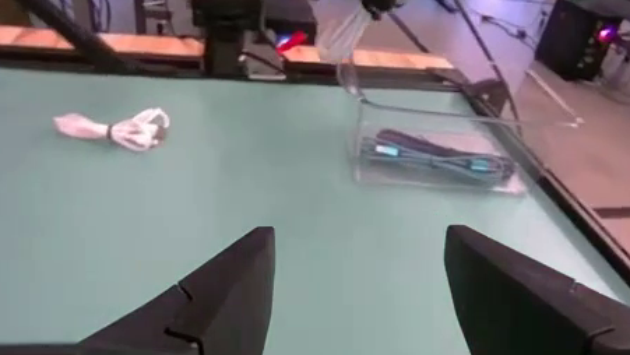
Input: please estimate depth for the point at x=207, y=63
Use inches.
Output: 24.2
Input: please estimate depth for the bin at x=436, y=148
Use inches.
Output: 18.8
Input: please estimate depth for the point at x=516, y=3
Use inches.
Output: 156.3
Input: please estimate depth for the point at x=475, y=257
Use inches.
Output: 3.6
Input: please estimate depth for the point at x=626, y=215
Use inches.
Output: 73.9
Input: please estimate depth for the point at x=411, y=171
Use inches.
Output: 19.4
